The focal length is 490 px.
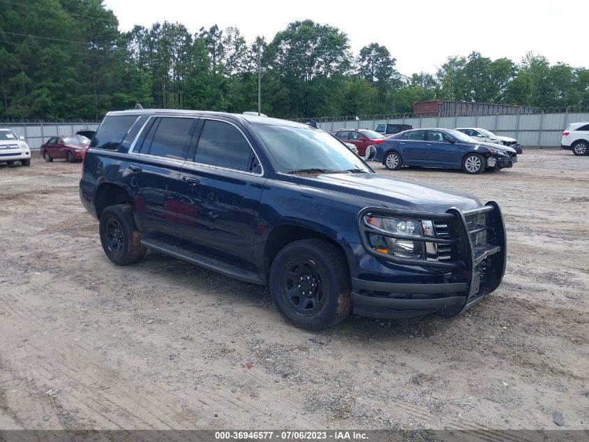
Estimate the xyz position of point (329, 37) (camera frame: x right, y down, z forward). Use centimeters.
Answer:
(542, -2822, 7593)

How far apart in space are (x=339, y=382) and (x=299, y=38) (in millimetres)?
76744

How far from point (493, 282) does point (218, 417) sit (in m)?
2.86

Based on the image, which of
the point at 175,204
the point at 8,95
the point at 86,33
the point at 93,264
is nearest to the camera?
the point at 175,204

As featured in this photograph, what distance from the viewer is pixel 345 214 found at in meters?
4.05

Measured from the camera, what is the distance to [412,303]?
3.88 meters

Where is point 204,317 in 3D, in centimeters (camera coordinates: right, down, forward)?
(-86, 93, 476)

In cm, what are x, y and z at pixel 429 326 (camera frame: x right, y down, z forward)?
(125, 98, 459)

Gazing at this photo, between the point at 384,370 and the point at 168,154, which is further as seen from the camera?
the point at 168,154

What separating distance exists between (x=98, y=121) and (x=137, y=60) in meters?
30.9

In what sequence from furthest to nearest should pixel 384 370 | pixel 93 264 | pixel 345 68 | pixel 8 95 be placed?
1. pixel 345 68
2. pixel 8 95
3. pixel 93 264
4. pixel 384 370

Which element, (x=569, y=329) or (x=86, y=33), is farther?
(x=86, y=33)

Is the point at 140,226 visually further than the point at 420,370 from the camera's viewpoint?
Yes

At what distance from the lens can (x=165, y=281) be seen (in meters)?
5.83

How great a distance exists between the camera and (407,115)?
162 feet

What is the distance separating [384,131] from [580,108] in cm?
1395

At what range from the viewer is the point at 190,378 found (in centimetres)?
364

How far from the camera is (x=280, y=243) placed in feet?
15.3

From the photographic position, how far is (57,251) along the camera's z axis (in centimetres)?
729

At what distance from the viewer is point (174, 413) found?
10.6 ft

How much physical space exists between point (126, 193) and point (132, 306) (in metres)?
1.75

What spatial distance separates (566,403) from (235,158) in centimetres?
352

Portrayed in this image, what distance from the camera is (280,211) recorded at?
4426 mm
